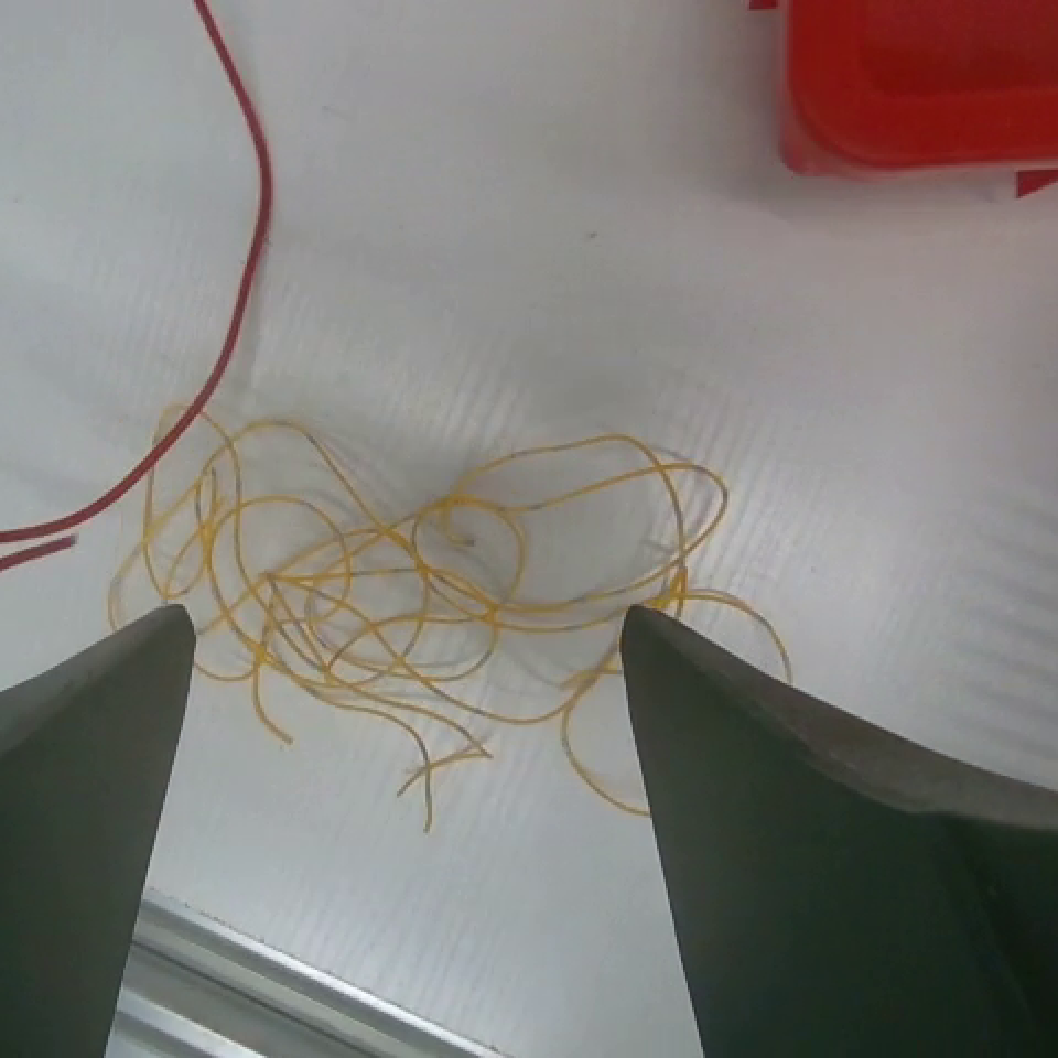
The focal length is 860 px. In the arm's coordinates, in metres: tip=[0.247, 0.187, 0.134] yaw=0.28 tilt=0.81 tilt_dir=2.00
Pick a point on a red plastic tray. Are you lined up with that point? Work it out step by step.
Red plastic tray: at (1034, 56)
Spot straight below the gripper: (465, 564)
Gap right in the image ≈ 0.150 m
Gap up in the image ≈ 0.136 m
Image right, in the arm's axes = (cos(yaw), sin(yaw)) = (cos(0.28), sin(0.28)) = (0.961, 0.276)
Image up, in the arm's axes = (-sin(yaw), cos(yaw)) = (-0.276, 0.961)
Move = gap right × image right + gap up × image up = 0.150 × (0.961, 0.276) + 0.136 × (-0.276, 0.961) = (0.107, 0.172) m
Goal = tip + move = (0.247, 0.187) + (0.107, 0.172) = (0.354, 0.359) m
Distance to move = √(0.107² + 0.172²) = 0.203 m
Lined up (within 0.02 m)? 0.203 ≥ 0.02, so no
